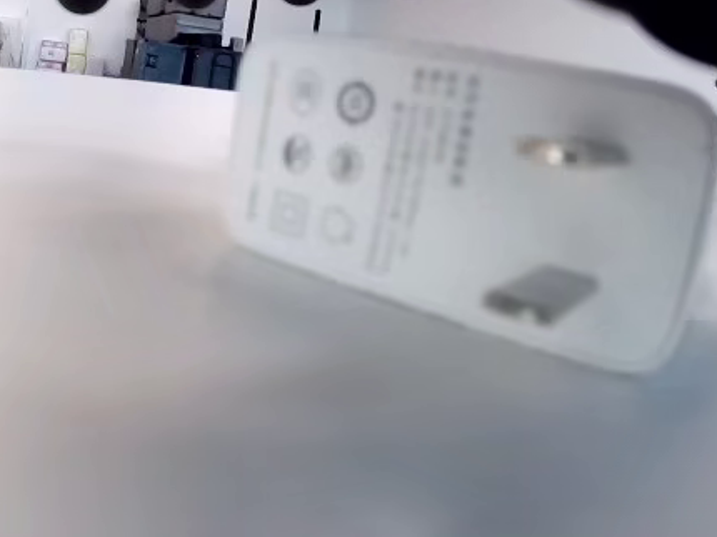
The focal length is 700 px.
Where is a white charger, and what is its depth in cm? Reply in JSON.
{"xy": [467, 195], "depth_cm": 6.2}
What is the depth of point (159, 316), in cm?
6.0
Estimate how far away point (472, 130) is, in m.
0.06
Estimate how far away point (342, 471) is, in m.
0.04
